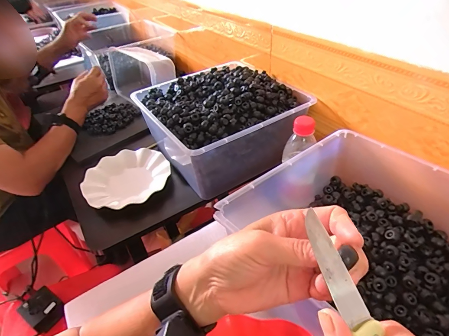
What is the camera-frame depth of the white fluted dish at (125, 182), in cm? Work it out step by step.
Opposite edges: (82, 193), (170, 164)
Real size across the view ≈ 19.8 cm
Apparent size = sqrt((170 - 82)^2 + (193 - 164)^2) = 93 px
Focal length ≈ 300 px
Depth = focal length * real size / apparent size = 300 * 19.8 / 93 = 63.9 cm
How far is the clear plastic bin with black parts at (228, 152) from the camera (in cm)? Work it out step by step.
Opposite edges: (131, 99), (316, 99)
Real size across the view ≈ 40.7 cm
Apparent size = 316 - 131 = 185 px
Depth = focal length * real size / apparent size = 300 * 40.7 / 185 = 66.0 cm
